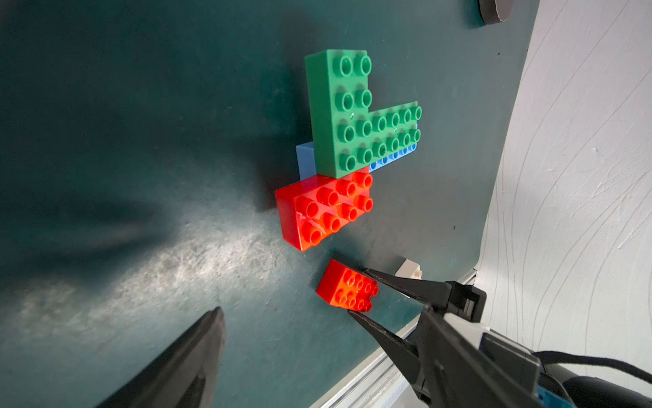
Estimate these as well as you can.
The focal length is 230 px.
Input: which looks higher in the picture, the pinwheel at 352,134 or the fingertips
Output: In the picture, the pinwheel at 352,134 appears higher than the fingertips.
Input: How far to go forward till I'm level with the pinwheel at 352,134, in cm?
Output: Around 7cm forward.
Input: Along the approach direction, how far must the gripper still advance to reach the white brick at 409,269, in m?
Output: Close to 0.16m.
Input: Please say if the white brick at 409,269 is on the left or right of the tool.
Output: It's right for the white brick at 409,269.
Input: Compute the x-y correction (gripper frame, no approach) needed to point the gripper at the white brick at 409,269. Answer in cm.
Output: Go 11cm to the right and 12cm down.
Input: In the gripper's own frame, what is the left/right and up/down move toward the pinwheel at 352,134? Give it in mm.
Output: Move the gripper 17mm to the right and 60mm up.
